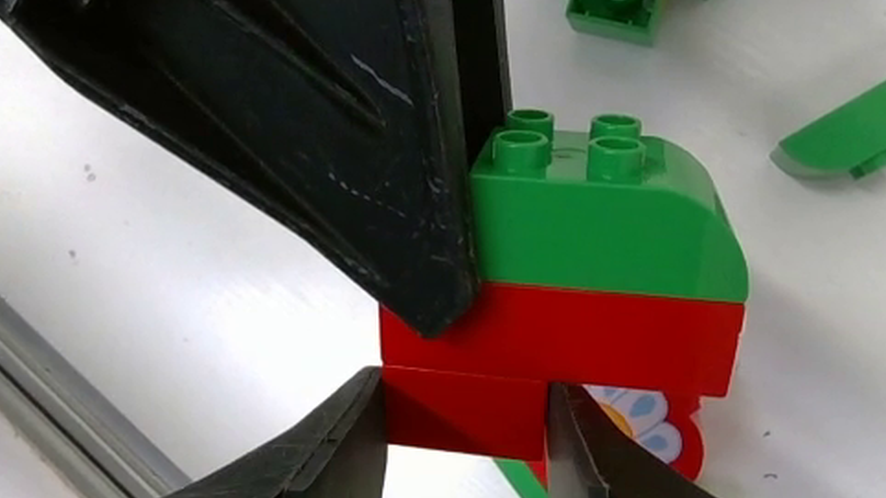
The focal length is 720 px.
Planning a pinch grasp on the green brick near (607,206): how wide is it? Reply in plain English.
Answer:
Roughly 4.0cm.
